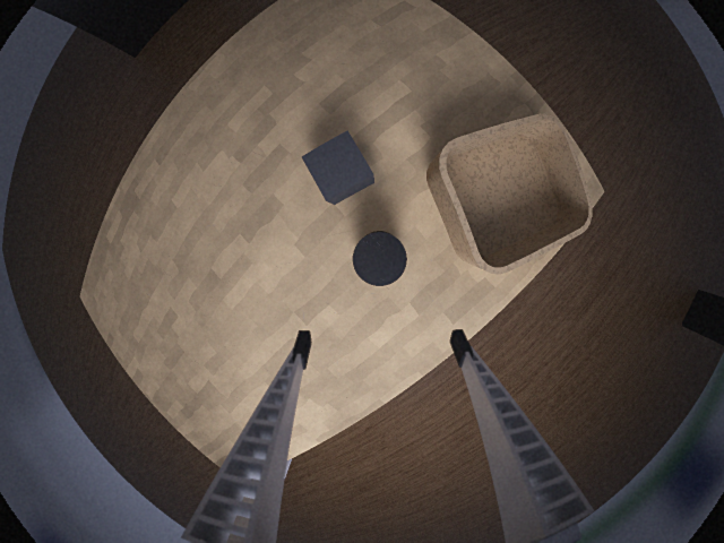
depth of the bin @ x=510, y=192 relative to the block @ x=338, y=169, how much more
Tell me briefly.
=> My estimate is 36 millimeters.
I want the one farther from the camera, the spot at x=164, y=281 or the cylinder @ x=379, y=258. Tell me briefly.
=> The more distant is the spot at x=164, y=281.
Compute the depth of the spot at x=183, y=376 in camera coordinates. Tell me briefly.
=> It's 337 millimeters away.
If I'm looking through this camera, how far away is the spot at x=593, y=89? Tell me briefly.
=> 758 millimeters, roughly.
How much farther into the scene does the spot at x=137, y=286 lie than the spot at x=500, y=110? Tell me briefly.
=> Around 70 millimeters deeper.
